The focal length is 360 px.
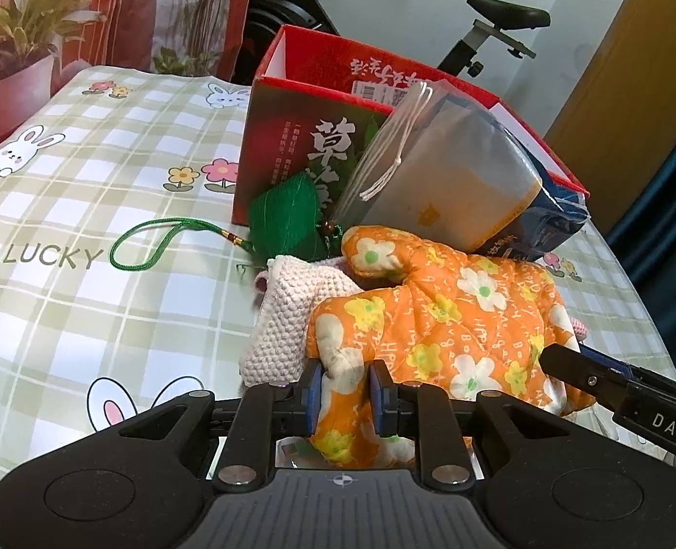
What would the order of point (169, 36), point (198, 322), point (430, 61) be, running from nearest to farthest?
point (198, 322)
point (169, 36)
point (430, 61)

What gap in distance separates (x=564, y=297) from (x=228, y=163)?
0.41 meters

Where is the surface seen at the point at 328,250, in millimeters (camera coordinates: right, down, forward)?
(-7, -17, 254)

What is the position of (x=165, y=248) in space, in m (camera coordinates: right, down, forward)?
(-0.132, -0.020, 0.255)

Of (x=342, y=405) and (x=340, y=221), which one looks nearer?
(x=342, y=405)

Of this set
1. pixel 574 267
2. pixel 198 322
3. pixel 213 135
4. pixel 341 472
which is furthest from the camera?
pixel 574 267

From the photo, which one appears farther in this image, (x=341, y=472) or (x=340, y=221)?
(x=340, y=221)

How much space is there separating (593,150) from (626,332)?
0.52 meters

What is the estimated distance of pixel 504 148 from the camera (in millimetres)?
188

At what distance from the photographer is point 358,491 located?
2.17 inches

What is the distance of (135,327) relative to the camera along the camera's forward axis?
207 mm

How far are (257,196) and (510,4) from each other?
97.6cm

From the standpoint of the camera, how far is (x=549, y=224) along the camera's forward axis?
0.748 feet

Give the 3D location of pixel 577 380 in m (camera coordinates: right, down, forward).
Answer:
(0.129, 0.057, 0.159)

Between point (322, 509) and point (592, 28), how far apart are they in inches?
45.82

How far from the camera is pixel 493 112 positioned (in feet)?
1.40

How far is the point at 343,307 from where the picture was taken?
0.514ft

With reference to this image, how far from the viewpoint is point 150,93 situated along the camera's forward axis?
0.41 metres

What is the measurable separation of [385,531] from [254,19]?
1.22 m

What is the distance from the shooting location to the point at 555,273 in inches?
15.97

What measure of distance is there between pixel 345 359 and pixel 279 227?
119 millimetres

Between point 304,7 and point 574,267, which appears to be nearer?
point 574,267

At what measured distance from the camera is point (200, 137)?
36.6 cm
